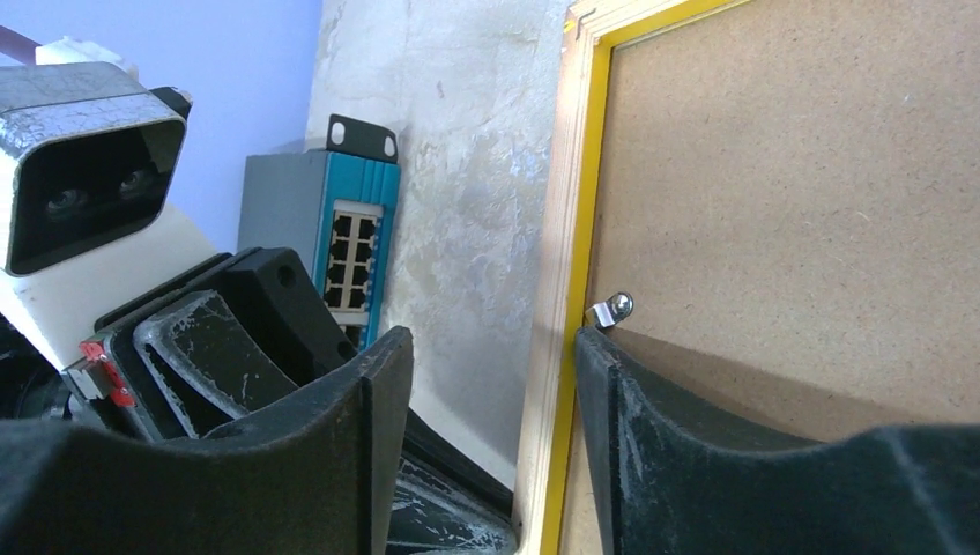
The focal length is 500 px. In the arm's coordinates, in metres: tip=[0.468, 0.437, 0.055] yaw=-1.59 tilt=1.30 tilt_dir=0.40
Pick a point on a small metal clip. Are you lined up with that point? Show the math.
Small metal clip: pixel (607, 312)
Spot straight below the gripper: (537, 339)
Error right in the picture ≈ 0.022 m
Error up in the picture ≈ 0.007 m
Picture right, in the arm's axes = (cos(yaw), sin(yaw)) = (cos(-1.59), sin(-1.59)) = (-0.019, -1.000)
Picture up, in the arm's axes = (-sin(yaw), cos(yaw)) = (1.000, -0.019)
Move = error right × picture right + error up × picture up = 0.022 × (-0.019, -1.000) + 0.007 × (1.000, -0.019) = (0.007, -0.022) m
New position = tip + move = (0.468, 0.437) + (0.007, -0.022) = (0.475, 0.415) m
Length of the move = √(0.007² + (-0.022)²) = 0.023 m
Lined up (within 0.02 m)? 0.023 ≥ 0.02, so no
